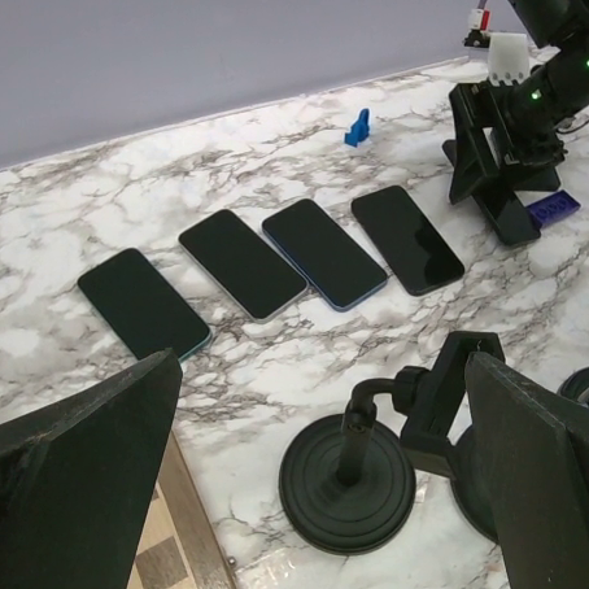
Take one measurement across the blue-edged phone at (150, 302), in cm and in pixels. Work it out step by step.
Real size ≈ 6.8 cm
Opposite edges: (117, 333), (170, 286)
Apparent size = √((170 − 117)² + (333 − 286)²) = 71 px
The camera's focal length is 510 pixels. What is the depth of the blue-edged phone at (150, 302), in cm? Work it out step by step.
Depth = focal length × real size ÷ apparent size = 510 × 6.8 ÷ 71 = 48.8 cm
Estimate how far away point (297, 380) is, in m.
0.471
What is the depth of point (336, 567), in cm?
38.6
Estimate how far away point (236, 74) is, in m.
0.669
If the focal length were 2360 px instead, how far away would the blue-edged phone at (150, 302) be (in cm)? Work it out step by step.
Depth = focal length × real size ÷ apparent size = 2360 × 6.8 ÷ 71 = 226.0 cm
